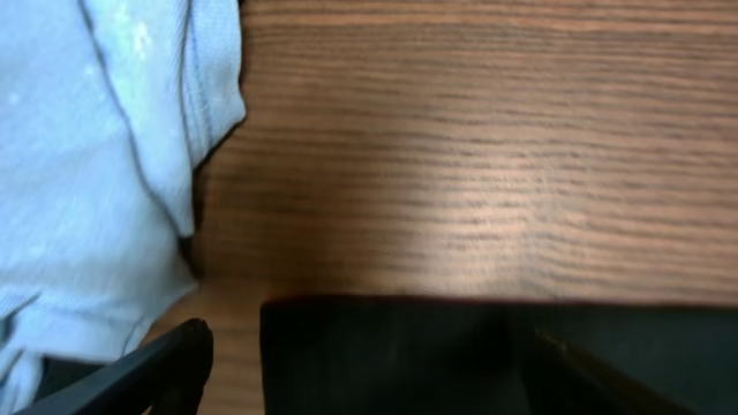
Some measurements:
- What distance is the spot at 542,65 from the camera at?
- Relative to the camera, the spot at 542,65 sits at a depth of 122 mm.
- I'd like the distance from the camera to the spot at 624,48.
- The estimated depth of the spot at 624,48 from the camera is 120 mm.
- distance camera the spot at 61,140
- Seen from the camera, the spot at 61,140 lies at a depth of 107 mm.
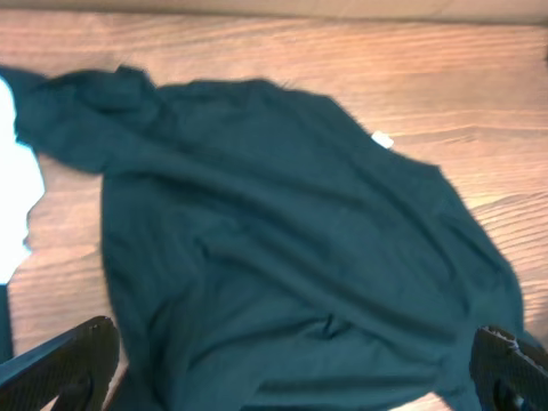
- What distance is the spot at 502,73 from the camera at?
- Relative to the camera, the spot at 502,73 sits at a depth of 522 mm.
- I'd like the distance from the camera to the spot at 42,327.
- The estimated depth of the spot at 42,327 from the camera is 370 mm.
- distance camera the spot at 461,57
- Seen from the camera, the spot at 461,57 lies at a depth of 512 mm.
